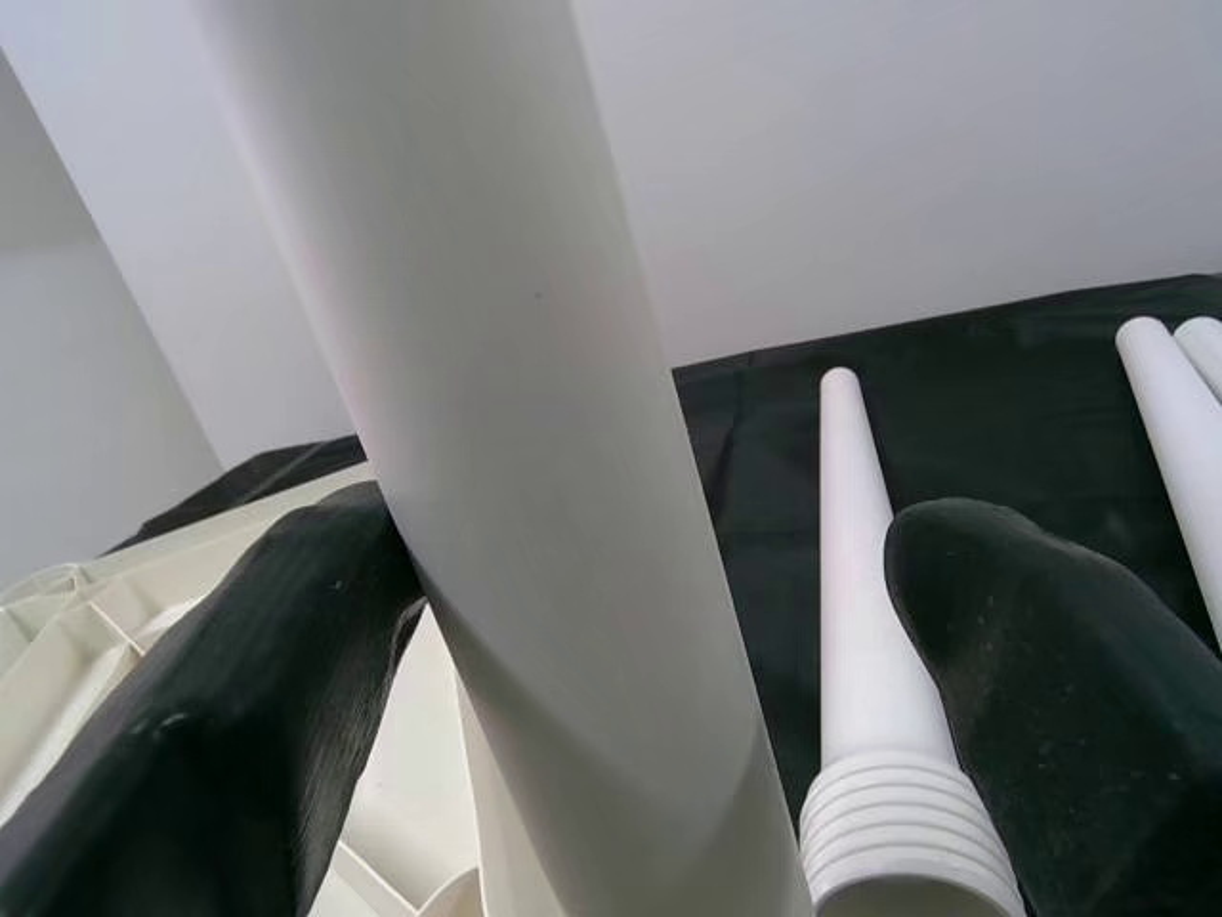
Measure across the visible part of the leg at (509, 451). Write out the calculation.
Physical size ~ 3.2 cm
Endpoints: (386, 497), (674, 391)
Apparent size = sqrt((674 - 386)**2 + (497 - 391)**2) = 307 px
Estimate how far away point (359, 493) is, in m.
0.085
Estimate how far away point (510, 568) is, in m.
0.077
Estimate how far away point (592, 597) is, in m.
0.077
